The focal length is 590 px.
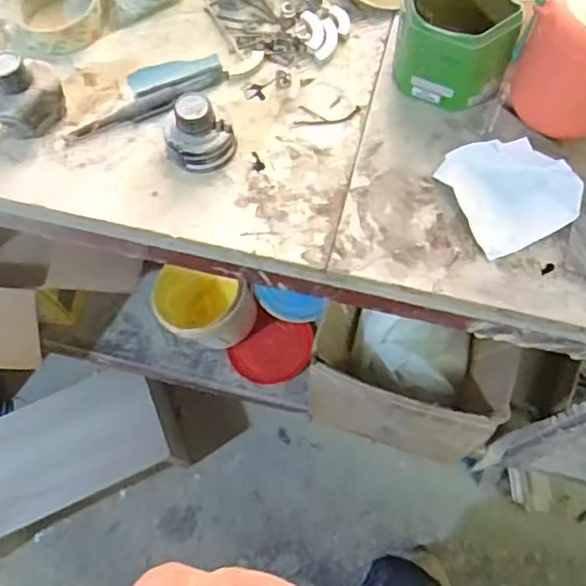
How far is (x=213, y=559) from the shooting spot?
1328 millimetres

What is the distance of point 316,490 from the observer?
4.513 ft

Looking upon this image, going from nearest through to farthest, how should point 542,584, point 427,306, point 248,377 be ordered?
1. point 427,306
2. point 248,377
3. point 542,584

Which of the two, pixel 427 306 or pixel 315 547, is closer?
pixel 427 306

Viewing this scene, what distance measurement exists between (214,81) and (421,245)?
0.825 ft

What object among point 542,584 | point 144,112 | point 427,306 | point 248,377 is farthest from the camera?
point 542,584

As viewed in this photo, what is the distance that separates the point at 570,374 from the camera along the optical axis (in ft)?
3.40

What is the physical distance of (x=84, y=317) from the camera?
3.951ft

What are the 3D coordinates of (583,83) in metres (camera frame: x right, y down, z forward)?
(0.228, -0.164, 0.440)

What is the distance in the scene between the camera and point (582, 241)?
47.0 centimetres

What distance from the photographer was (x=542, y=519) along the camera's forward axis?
1.31 metres

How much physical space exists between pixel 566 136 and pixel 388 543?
107.4cm

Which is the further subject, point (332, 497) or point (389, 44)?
point (332, 497)

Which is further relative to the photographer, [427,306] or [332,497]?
[332,497]

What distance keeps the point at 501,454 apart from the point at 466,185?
743 mm

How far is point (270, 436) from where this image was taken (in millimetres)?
1411

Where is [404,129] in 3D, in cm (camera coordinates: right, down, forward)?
(10.3, -15.0, 52.6)

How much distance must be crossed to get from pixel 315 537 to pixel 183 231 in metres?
1.04

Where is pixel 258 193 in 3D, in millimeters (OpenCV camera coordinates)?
(-29, -87, 508)

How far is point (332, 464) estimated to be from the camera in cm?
138.8

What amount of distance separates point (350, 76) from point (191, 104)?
0.548 ft

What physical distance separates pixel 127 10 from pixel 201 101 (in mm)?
185

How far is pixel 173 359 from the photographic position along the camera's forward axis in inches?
45.28
